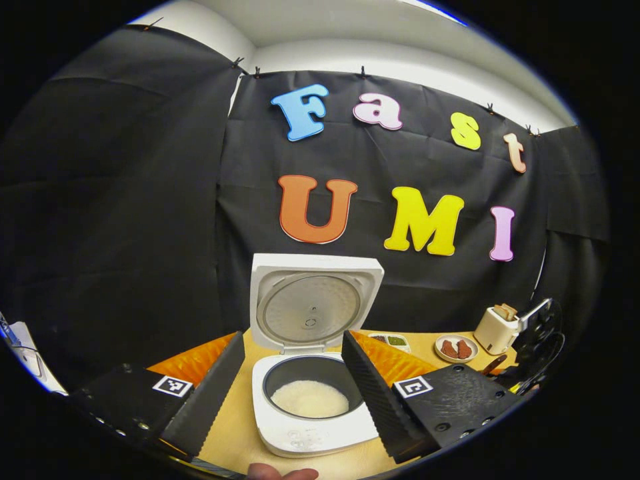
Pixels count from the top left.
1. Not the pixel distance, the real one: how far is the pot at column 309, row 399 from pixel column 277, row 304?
around 10.1 inches
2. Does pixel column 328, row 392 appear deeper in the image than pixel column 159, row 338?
no
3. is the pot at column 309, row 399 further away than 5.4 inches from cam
yes
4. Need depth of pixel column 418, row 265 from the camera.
around 31.6 inches
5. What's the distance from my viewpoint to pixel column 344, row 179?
around 31.6 inches
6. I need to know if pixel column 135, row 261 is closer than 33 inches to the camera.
yes
